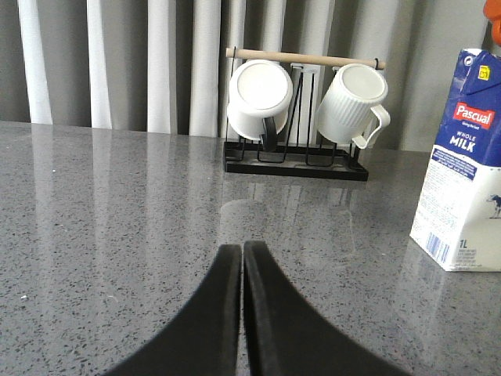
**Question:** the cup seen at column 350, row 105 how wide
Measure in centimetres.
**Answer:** roughly 9.6 cm

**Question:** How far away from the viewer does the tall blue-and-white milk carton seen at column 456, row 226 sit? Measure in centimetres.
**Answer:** roughly 35.1 cm

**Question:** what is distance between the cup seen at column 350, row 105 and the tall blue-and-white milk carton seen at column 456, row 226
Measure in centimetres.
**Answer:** roughly 23.4 cm

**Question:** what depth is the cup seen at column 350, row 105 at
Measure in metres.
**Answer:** roughly 0.531 m

